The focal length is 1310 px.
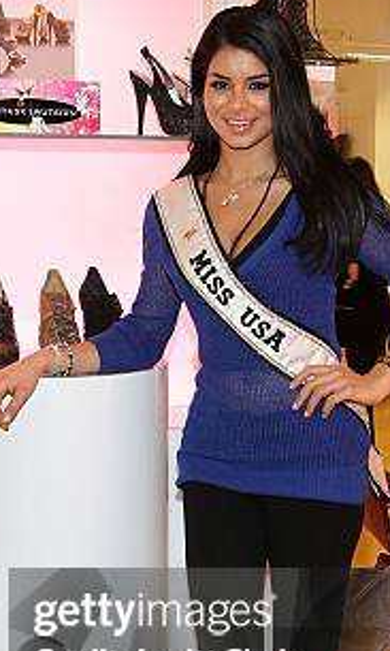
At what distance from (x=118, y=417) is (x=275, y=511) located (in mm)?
370

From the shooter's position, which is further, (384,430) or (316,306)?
(384,430)

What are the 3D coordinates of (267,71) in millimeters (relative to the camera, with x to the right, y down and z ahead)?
(123, -432, 2280)

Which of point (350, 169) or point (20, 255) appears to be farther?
point (20, 255)

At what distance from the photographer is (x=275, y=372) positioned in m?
2.28

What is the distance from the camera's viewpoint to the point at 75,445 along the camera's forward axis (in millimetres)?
2428

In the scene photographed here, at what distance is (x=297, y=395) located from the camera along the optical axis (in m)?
2.27

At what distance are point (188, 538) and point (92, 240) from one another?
1.00 m

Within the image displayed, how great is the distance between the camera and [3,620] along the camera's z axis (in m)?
2.51

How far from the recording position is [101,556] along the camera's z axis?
2.49m

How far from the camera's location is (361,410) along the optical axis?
2418 mm

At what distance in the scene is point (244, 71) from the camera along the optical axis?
7.47 feet

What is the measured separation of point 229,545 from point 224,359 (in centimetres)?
33

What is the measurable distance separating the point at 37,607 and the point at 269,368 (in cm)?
67

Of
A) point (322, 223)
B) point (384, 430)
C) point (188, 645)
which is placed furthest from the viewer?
point (384, 430)

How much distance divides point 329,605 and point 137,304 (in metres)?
0.67

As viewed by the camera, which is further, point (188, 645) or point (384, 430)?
point (384, 430)

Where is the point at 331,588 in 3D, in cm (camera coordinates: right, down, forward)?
(24, 46, 231)

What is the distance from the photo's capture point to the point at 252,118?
2295 millimetres

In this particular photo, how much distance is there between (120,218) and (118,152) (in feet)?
0.52

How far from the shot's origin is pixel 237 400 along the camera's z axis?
2.30 meters

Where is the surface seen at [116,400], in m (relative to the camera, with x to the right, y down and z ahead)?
(-0.15, 0.14, 2.46)

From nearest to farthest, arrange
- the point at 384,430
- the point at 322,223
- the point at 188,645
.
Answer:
the point at 322,223
the point at 188,645
the point at 384,430
